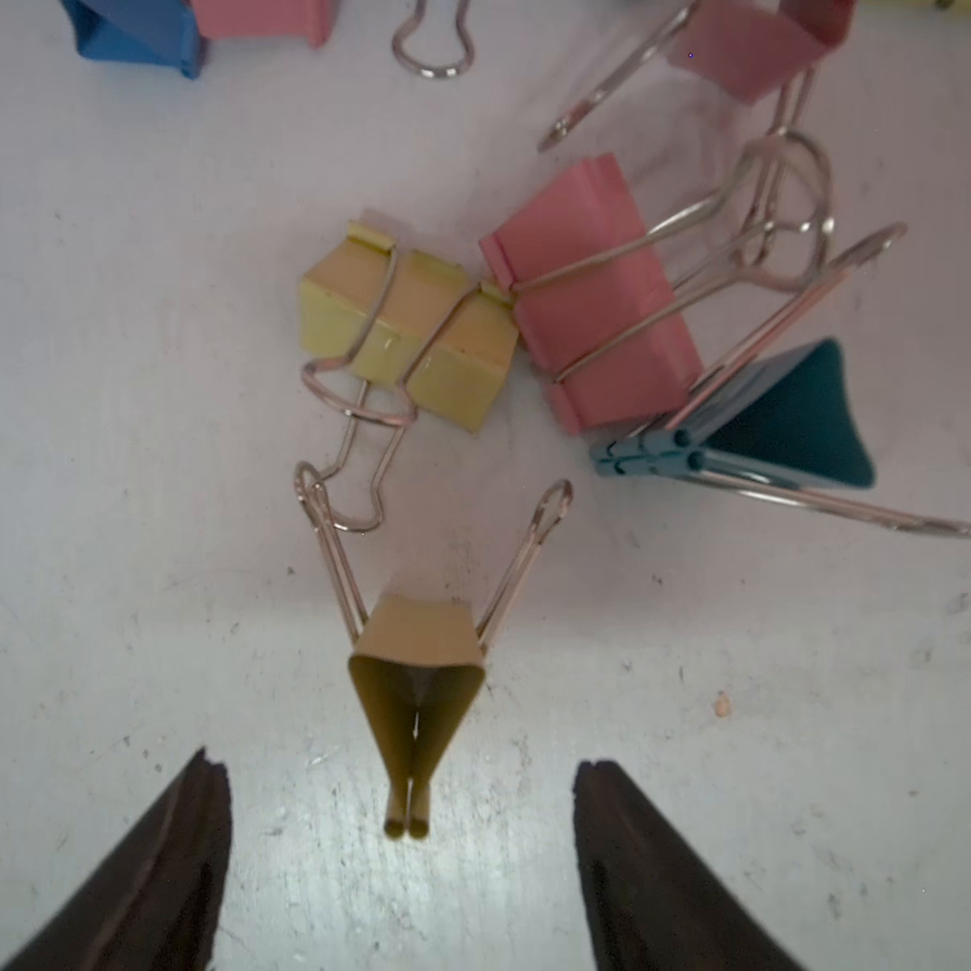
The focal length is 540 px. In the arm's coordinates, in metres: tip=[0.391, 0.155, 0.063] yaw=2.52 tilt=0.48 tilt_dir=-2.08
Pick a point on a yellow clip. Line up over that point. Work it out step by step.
Yellow clip: pixel (416, 699)
Going straight down, the gripper lands at: (420, 768)
Gap right in the image ≈ -0.001 m
Gap up in the image ≈ 0.012 m
Image right, in the arm's axes = (cos(yaw), sin(yaw)) = (cos(2.52), sin(2.52)) = (-0.813, 0.582)
Image up, in the arm's axes = (-sin(yaw), cos(yaw)) = (-0.582, -0.813)
Move = gap right × image right + gap up × image up = -0.001 × (-0.813, 0.582) + 0.012 × (-0.582, -0.813) = (-0.006, -0.010) m
Goal = tip + move = (0.391, 0.155) + (-0.006, -0.010) = (0.385, 0.145) m
Distance to move = √((-0.006)² + (-0.010)²) = 0.012 m
Lined up to begin with (within 0.02 m)? 0.012 < 0.02, so yes
